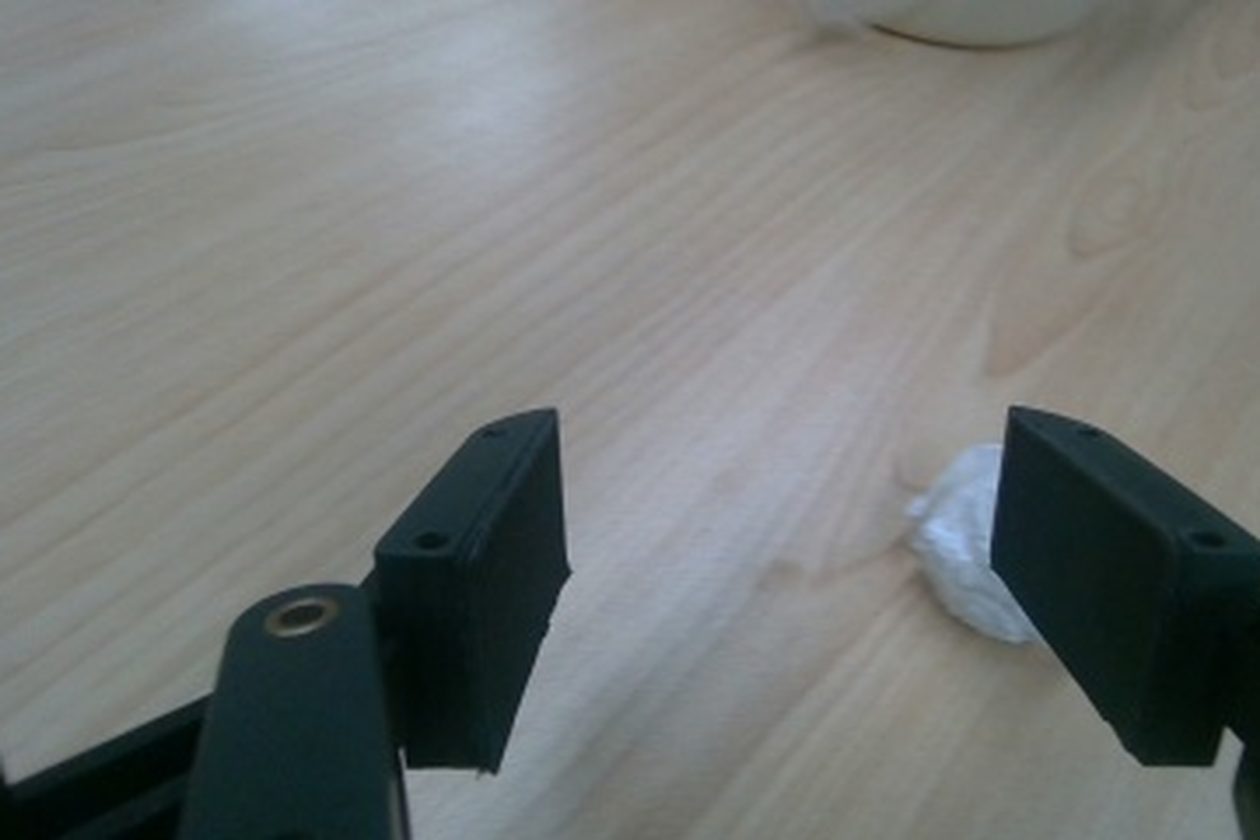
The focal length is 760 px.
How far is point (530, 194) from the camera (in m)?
0.220
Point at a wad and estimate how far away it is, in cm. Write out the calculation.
Location: (964, 533)
Edge pixels: (947, 466), (984, 634)
Size in pixels = √((984 − 947)² + (634 − 466)²) = 172 px
Real size ≈ 3.7 cm
Depth = focal length × real size / size in pixels = 760 × 3.7 / 172 = 16.3 cm
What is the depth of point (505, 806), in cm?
13.6
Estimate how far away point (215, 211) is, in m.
0.206
